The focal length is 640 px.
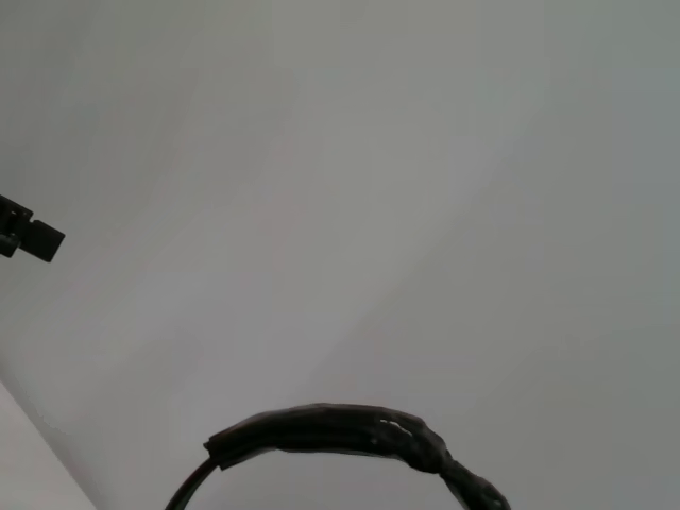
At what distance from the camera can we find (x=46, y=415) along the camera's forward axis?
54.3cm

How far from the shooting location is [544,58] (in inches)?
18.24

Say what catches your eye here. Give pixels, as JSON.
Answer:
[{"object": "handle", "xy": [330, 430]}]

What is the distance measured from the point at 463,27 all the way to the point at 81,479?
0.462 m

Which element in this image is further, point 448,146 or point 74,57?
point 74,57

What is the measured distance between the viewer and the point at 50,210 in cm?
60.5

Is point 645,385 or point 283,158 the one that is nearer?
point 645,385

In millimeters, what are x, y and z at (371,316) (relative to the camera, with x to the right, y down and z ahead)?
(17, 42, 447)

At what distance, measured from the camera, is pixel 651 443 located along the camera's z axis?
357mm

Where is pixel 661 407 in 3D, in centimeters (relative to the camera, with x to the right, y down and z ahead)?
(17.4, 8.4, 36.1)

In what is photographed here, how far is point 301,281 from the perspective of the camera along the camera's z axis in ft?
1.589

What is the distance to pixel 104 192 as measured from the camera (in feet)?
1.925

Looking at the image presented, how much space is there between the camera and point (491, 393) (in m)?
0.397

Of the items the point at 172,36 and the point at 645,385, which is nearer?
the point at 645,385

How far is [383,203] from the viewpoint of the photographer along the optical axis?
476mm

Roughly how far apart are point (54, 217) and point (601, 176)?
1.550 ft

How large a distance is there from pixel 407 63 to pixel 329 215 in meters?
0.135

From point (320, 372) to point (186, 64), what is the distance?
319 millimetres
